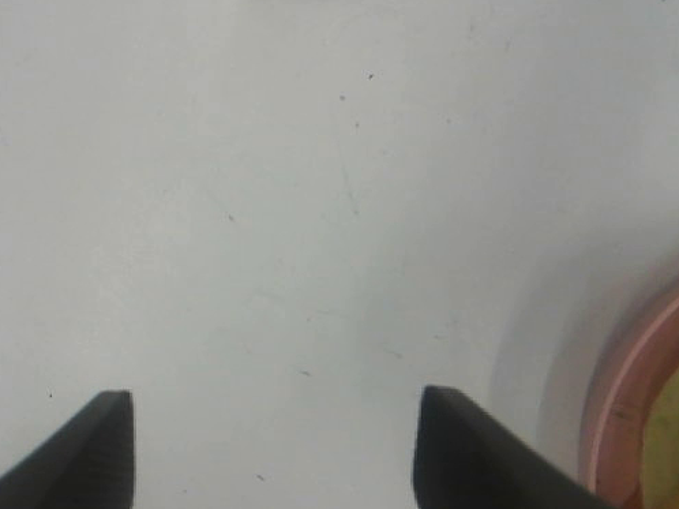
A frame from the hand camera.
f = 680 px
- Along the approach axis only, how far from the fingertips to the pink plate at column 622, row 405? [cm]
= 17
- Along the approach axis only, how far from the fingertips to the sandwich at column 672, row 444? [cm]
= 15
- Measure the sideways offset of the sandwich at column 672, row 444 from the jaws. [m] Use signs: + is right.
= 0.18
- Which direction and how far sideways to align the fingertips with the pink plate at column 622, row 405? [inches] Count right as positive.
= 6
